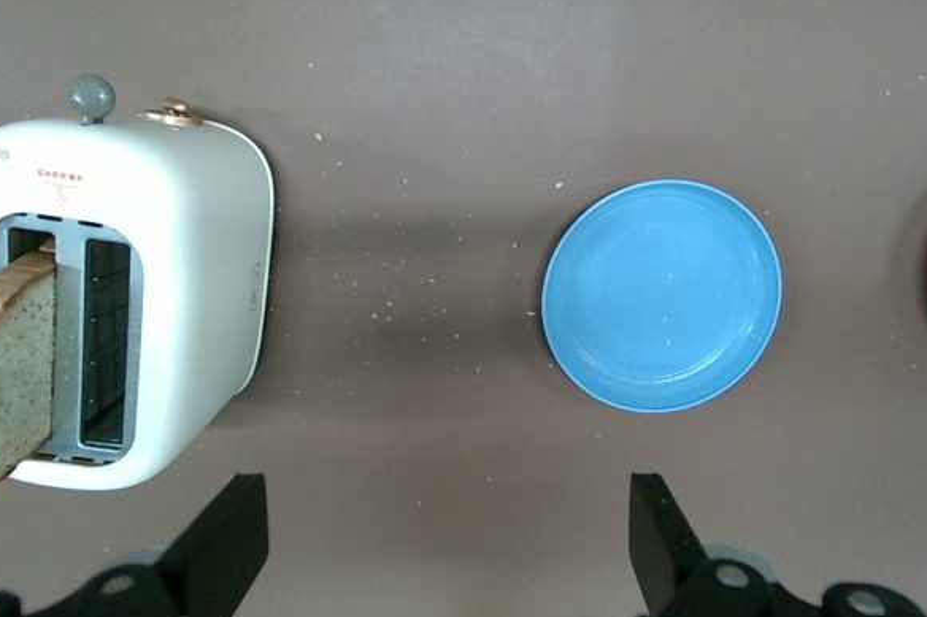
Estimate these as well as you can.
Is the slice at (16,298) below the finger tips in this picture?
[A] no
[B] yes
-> [A] no
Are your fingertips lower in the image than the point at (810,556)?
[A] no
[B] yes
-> [A] no
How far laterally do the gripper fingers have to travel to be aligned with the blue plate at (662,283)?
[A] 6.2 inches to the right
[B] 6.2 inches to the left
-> [A] 6.2 inches to the right
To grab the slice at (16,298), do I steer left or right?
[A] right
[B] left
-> [B] left
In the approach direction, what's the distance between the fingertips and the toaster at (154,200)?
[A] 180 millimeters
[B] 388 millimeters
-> [A] 180 millimeters
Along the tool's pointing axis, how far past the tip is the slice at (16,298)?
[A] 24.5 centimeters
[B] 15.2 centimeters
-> [B] 15.2 centimeters
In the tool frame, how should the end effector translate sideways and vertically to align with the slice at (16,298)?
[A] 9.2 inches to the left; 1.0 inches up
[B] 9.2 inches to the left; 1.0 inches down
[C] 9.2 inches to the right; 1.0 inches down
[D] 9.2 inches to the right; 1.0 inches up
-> [A] 9.2 inches to the left; 1.0 inches up
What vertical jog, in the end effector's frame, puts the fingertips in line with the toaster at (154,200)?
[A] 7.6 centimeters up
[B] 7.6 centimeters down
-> [A] 7.6 centimeters up
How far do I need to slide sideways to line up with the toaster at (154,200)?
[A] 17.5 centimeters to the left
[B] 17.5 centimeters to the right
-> [A] 17.5 centimeters to the left
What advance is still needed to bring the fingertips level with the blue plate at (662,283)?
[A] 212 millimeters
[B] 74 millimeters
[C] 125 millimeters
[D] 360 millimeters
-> [D] 360 millimeters
